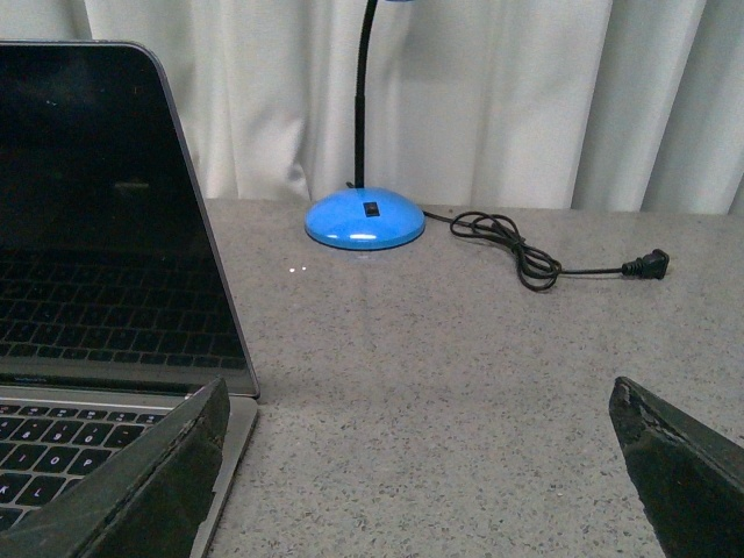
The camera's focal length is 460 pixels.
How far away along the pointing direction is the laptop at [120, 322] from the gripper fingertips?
14.6 cm in the pointing direction.
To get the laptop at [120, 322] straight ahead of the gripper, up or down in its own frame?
Go down.
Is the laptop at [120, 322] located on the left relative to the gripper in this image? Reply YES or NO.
YES
